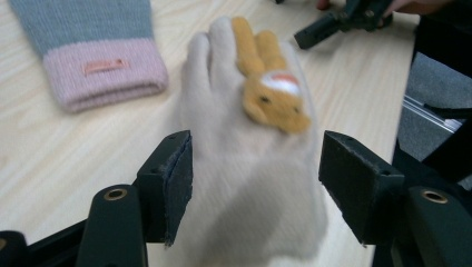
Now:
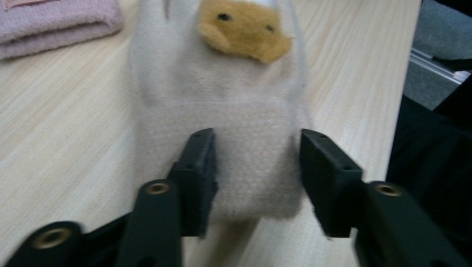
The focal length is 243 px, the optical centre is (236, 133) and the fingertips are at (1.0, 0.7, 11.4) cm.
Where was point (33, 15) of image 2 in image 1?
[105, 79]
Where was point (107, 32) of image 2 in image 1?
[155, 91]
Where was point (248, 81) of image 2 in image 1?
[276, 145]
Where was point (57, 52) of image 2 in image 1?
[115, 106]
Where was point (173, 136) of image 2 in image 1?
[216, 186]
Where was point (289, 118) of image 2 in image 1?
[308, 176]
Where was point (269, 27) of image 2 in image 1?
[296, 109]
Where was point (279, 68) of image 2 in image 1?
[299, 137]
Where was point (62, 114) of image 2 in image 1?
[118, 158]
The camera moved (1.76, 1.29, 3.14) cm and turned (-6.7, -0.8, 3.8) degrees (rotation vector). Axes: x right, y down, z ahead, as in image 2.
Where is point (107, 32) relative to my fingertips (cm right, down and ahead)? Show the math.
Match in image 1: (155, 91)
Lens distortion: small
Without the rotation = (155, 91) rotated by (6.7, 0.8, -3.8) degrees = (153, 67)
Shift in x = 153 − 107 = 46 px
Pixels from centre = 153 − 236 = -83 px
Depth = (focal length × move right − pixels from centre × move ahead) ÷ shift = (243 × 1.76 − (-83) × 3.14) ÷ 46 = (427.68 − (-260.62)) ÷ 46 = 688.3 ÷ 46 = 15.0 cm
Right of the camera = (x − centre x) × depth ÷ focal length = (107 − 236) × 15.0 ÷ 243 = -8.0 cm
Down from the camera = (y − centre y) × depth ÷ focal length = (32 − 133) × 15.0 ÷ 243 = -6.2 cm
From the fingertips = (right, down, depth) − fingertips = (-8.0, -6.2, 15.0) − (1.0, 0.7, 11.4) = (-9.0, -6.9, 3.6) cm
Would the fingertips close on that exact spot? no
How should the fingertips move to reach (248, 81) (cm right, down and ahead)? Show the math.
Match in image 1: (276, 145)
Lens distortion: small
Without the rotation = (276, 145) rotated by (6.7, 0.8, -3.8) degrees = (279, 114)
Shift in y = 114 − 81 = 33 px
Pixels from centre = 114 − 133 = -19 px
Depth = (focal length × move down − pixels from centre × move ahead) ÷ shift = (243 × 1.29 − (-19) × 3.14) ÷ 33 = (313.47 − (-59.66)) ÷ 33 = 373.13 ÷ 33 = 11.3 cm
Right of the camera = (x − centre x) × depth ÷ focal length = (248 − 236) × 11.3 ÷ 243 = 0.6 cm
Down from the camera = (y − centre y) × depth ÷ focal length = (81 − 133) × 11.3 ÷ 243 = -2.4 cm
From the fingertips = (right, down, depth) − fingertips = (0.6, -2.4, 11.3) − (1.0, 0.7, 11.4) = (-0.4, -3.1, -0.1) cm
Would the fingertips close on that exact spot? no
